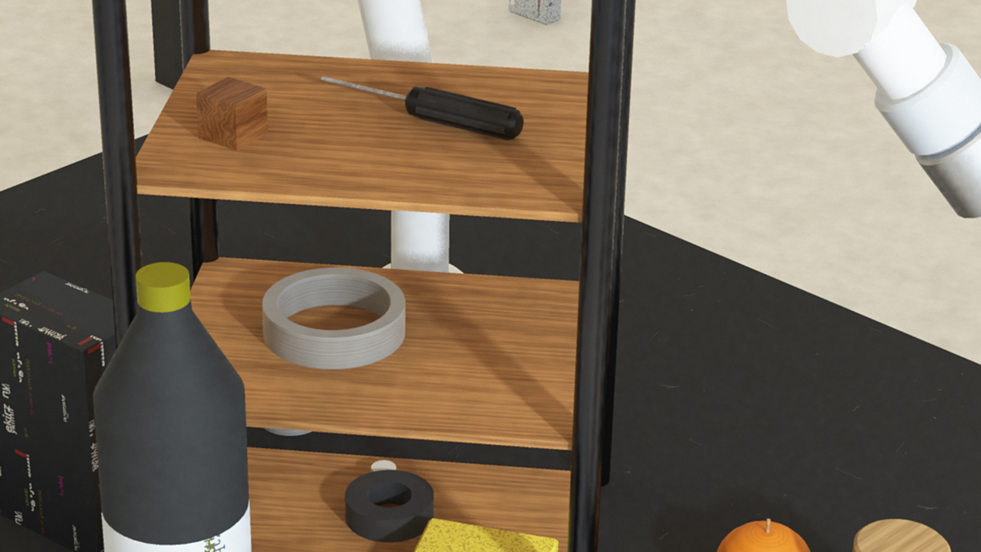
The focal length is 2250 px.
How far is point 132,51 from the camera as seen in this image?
471.3cm

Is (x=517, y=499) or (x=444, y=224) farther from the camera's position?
(x=444, y=224)

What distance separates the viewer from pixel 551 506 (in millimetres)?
1621

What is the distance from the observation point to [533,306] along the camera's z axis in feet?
5.09

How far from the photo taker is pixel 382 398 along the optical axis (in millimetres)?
1444

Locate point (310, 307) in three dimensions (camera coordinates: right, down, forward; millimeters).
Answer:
(-124, 22, 1544)

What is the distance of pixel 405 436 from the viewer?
4.637ft

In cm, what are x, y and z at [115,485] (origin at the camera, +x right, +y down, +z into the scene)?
(-21.8, 12.2, 130.7)

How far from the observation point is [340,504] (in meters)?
1.62

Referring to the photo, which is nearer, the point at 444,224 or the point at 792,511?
the point at 792,511

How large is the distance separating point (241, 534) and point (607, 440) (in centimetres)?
37.8

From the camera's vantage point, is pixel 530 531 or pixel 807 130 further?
pixel 807 130

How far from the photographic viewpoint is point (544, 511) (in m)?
1.62

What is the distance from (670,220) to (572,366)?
262.3 cm

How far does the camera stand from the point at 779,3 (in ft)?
16.47

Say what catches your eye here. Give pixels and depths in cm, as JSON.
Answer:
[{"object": "bottle", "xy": [171, 430], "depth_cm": 127.6}]

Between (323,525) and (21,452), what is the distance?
0.710 feet

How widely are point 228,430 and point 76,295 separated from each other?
28.3 centimetres
